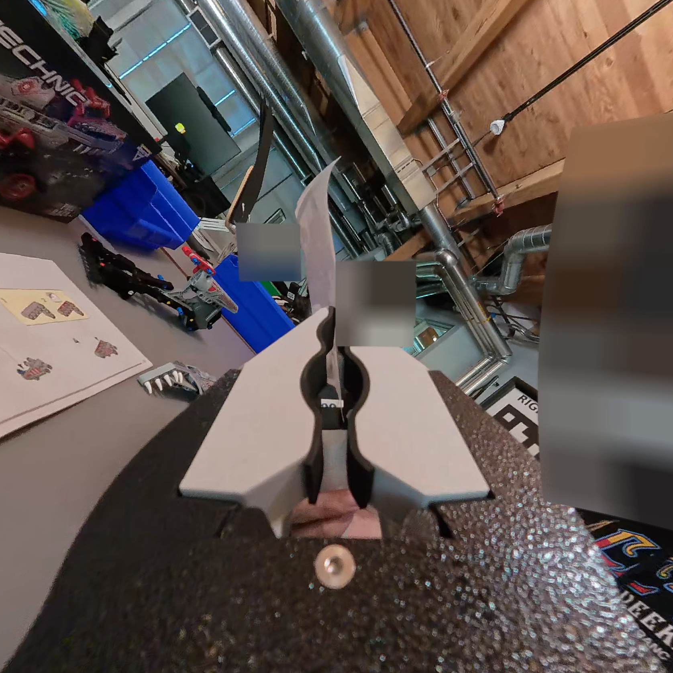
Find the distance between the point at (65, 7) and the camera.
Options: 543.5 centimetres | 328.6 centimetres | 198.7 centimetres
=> 328.6 centimetres
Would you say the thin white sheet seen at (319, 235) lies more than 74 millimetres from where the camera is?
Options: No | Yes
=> Yes
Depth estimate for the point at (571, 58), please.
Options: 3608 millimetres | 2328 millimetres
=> 2328 millimetres
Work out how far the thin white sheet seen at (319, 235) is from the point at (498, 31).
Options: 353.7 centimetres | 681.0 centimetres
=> 353.7 centimetres
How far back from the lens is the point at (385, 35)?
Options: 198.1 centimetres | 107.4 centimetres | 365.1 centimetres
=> 365.1 centimetres
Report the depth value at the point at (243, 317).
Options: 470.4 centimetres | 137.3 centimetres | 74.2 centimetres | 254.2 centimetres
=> 74.2 centimetres
